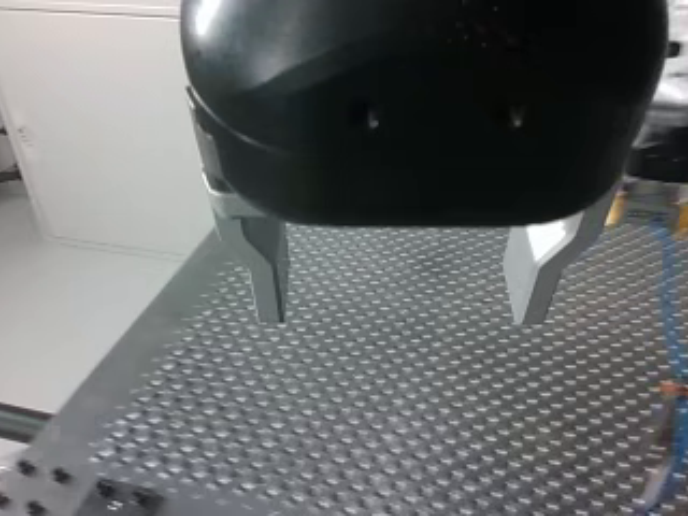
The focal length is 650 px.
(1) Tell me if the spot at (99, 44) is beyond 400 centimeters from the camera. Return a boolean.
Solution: false
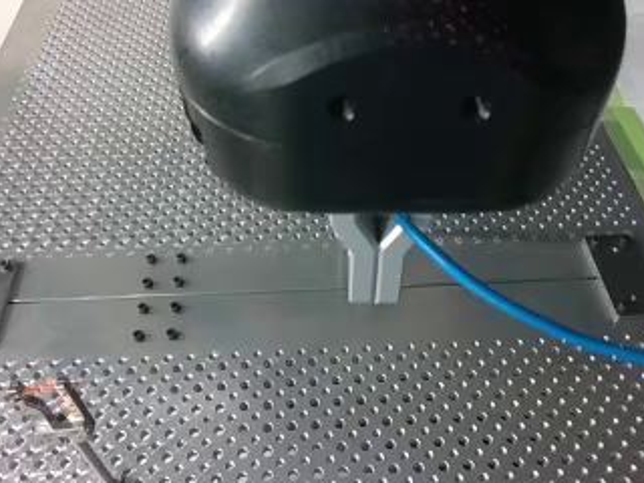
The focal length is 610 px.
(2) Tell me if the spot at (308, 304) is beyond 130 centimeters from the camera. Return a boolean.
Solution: false
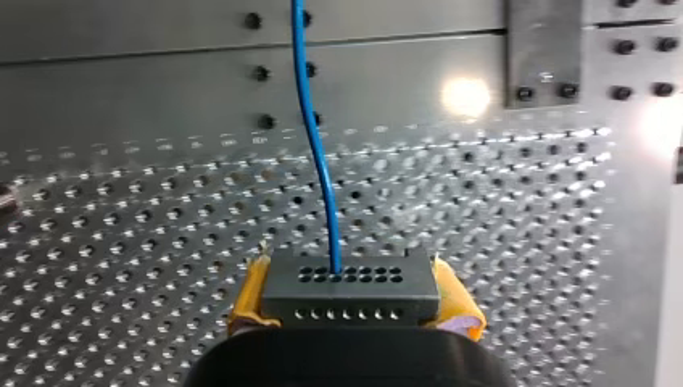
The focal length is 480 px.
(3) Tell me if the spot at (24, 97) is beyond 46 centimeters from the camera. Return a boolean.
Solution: false
